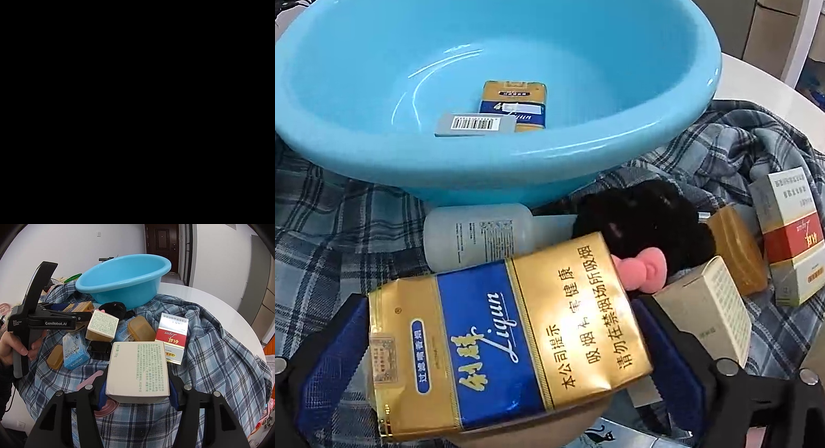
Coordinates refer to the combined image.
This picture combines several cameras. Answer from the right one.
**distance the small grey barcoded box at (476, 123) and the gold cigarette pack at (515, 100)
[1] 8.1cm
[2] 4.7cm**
1

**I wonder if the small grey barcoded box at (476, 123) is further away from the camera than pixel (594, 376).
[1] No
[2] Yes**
2

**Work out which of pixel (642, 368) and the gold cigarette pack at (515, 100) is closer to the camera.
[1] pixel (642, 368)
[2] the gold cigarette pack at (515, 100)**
1

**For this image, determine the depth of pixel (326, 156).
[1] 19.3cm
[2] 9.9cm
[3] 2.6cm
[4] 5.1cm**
2

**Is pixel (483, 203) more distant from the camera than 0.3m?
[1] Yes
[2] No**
2

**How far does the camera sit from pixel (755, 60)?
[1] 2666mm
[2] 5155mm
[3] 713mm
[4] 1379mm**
4

